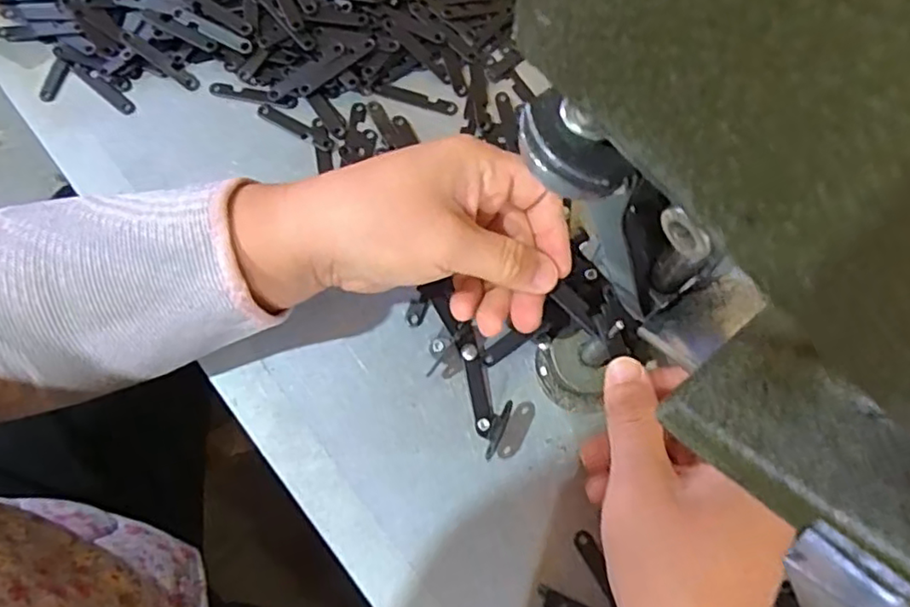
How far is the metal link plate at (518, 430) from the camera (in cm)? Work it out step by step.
Edges: (529, 401), (504, 459)
Physical span ≈ 3.1 cm
Apparent span = √((529 − 504)² + (459 − 401)²) = 63 px
Focal length ≈ 630 px
Depth = focal length × physical span ÷ apparent span = 630 × 3.1 ÷ 63 = 31.0 cm
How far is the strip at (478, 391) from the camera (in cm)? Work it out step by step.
Edges: (467, 343), (486, 437)
Physical span ≈ 4.8 cm
Apparent span = √((486 − 467)² + (437 − 343)²) = 96 px
Depth = focal length × physical span ÷ apparent span = 630 × 4.8 ÷ 96 = 31.5 cm
